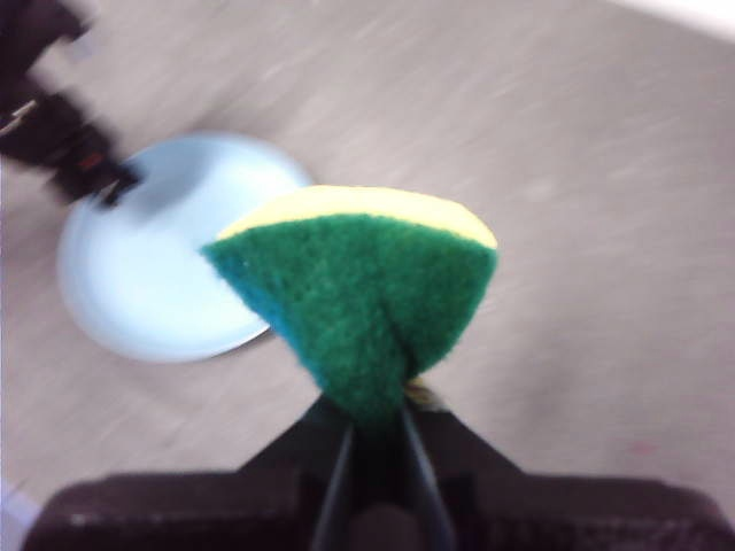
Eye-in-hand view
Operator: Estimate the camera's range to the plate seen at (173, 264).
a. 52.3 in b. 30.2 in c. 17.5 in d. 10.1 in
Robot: c
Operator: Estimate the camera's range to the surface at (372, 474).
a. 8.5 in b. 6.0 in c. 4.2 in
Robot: c
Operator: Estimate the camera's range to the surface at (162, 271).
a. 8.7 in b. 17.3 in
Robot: b
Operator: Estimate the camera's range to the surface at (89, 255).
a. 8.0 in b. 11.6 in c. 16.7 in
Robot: c
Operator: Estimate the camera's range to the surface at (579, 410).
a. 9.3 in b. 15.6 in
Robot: b
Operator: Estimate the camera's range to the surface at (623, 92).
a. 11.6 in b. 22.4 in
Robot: b
